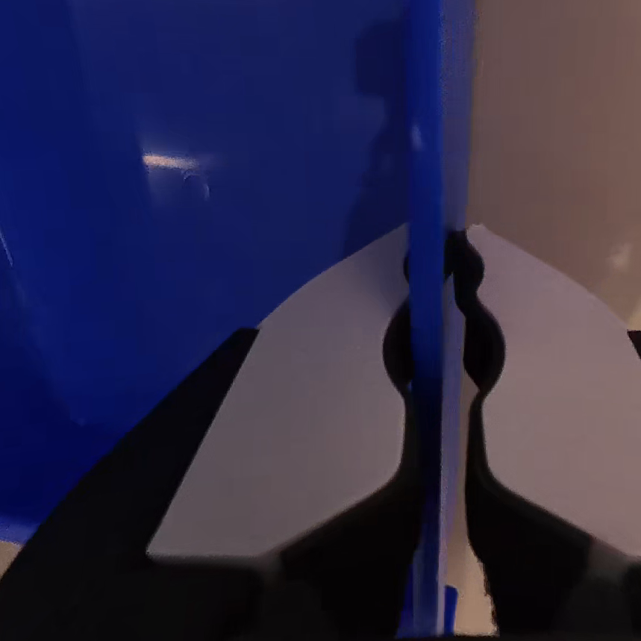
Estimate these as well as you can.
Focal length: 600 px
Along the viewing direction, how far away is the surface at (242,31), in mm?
178 millimeters
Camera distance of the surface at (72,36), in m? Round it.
0.20 meters
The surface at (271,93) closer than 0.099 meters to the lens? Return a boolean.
False
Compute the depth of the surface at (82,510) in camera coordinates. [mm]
79 millimeters
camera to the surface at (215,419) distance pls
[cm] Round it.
9 centimeters
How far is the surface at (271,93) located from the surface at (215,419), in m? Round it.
0.13 meters
